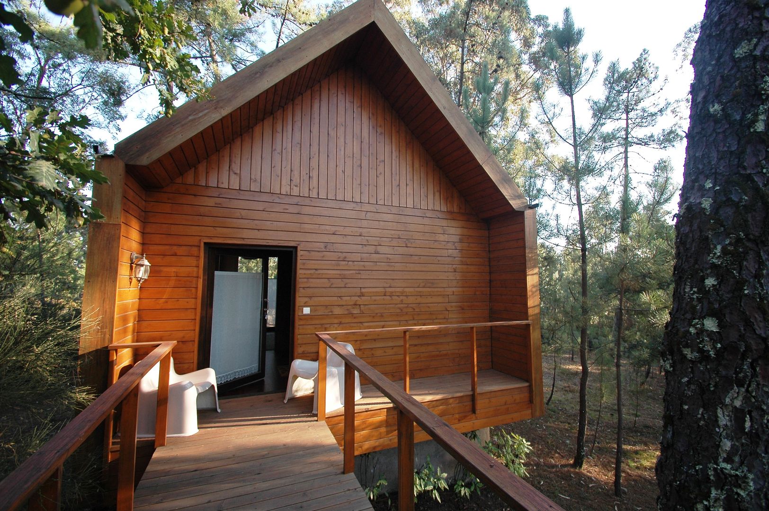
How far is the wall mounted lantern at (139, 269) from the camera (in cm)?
351.6
